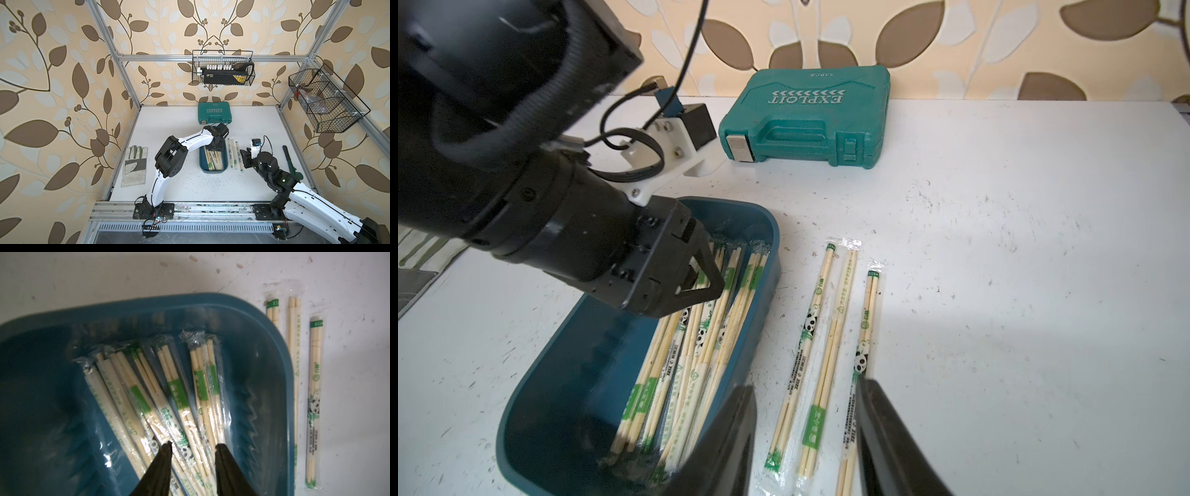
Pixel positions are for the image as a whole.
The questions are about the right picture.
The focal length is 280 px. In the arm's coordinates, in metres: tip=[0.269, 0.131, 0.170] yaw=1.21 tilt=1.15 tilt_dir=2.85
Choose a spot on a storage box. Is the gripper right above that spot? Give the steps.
Storage box: pixel (539, 386)
Going straight down, the gripper lands at: (829, 451)
Offset right in the image ≈ -0.233 m
Offset up in the image ≈ 0.035 m
Image right, in the arm's axes = (cos(yaw), sin(yaw)) = (cos(1.21), sin(1.21)) = (0.353, 0.936)
Image up, in the arm's axes = (-sin(yaw), cos(yaw)) = (-0.936, 0.353)
Move = offset right × image right + offset up × image up = -0.233 × (0.353, 0.936) + 0.035 × (-0.936, 0.353) = (-0.115, -0.206) m
New position = tip + move = (0.269, 0.131) + (-0.115, -0.206) = (0.154, -0.075) m
Distance to move = √((-0.115)² + (-0.206)²) = 0.236 m
Lined up (within 0.02 m)? 0.236 ≥ 0.02, so no
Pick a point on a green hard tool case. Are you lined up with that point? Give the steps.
Green hard tool case: pixel (804, 124)
Going straight down, the gripper lands at: (829, 451)
Offset right in the image ≈ -0.014 m
Offset up in the image ≈ 0.366 m
Image right, in the arm's axes = (cos(yaw), sin(yaw)) = (cos(1.21), sin(1.21)) = (0.353, 0.936)
Image up, in the arm's axes = (-sin(yaw), cos(yaw)) = (-0.936, 0.353)
Move = offset right × image right + offset up × image up = -0.014 × (0.353, 0.936) + 0.366 × (-0.936, 0.353) = (-0.348, 0.116) m
New position = tip + move = (0.269, 0.131) + (-0.348, 0.116) = (-0.079, 0.247) m
Distance to move = √((-0.348)² + 0.116²) = 0.367 m
Lined up (within 0.02 m)? 0.367 ≥ 0.02, so no
